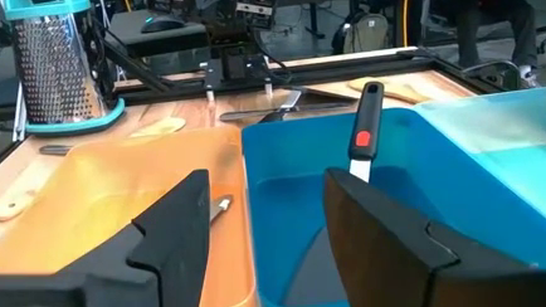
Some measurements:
I need the approach-axis distance from the fingertips to the handle at pixel (370, 106). [meters] Return JSON.
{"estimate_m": 0.309}
quick check: the handle at pixel (370, 106) left or right of the tool tip
Return JSON.
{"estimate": "right"}
